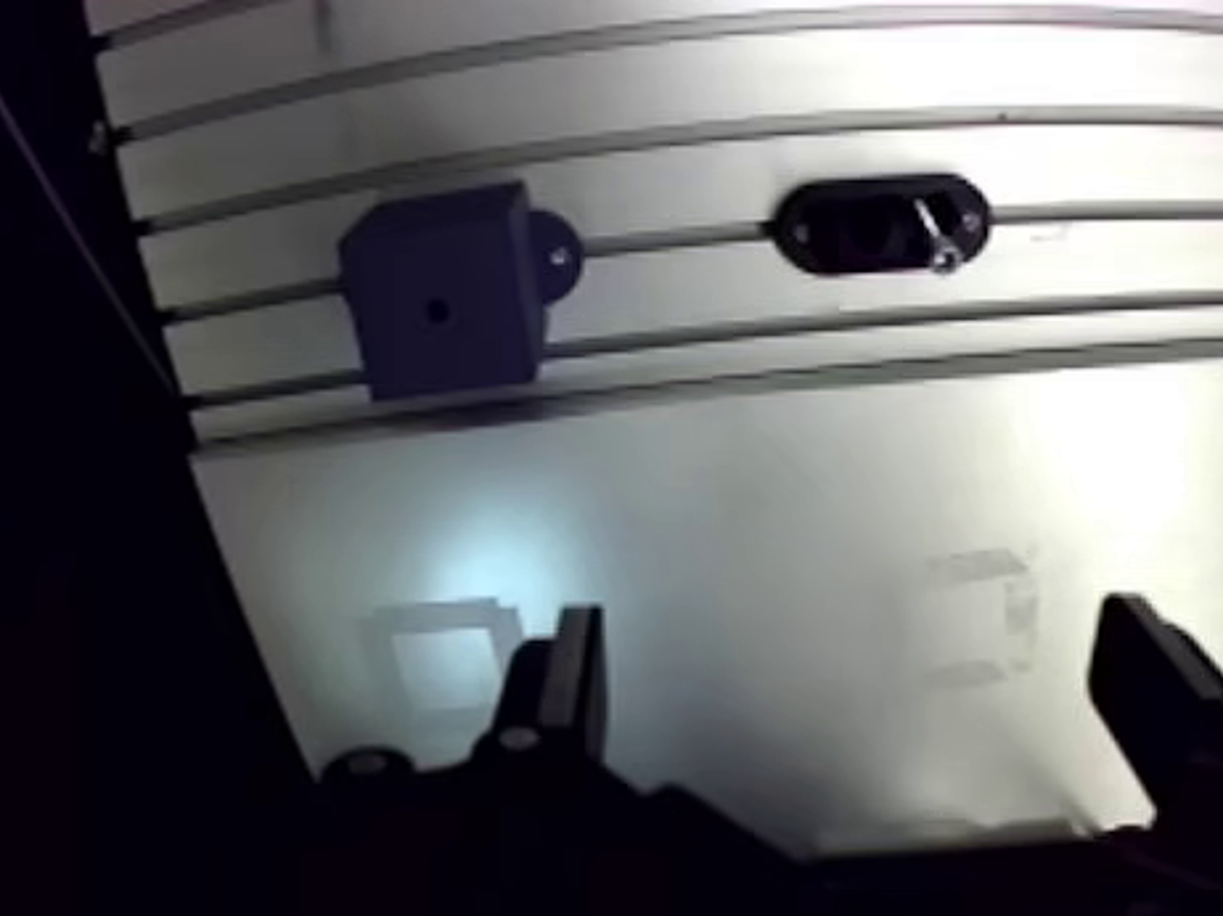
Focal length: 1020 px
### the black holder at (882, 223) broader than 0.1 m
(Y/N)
N

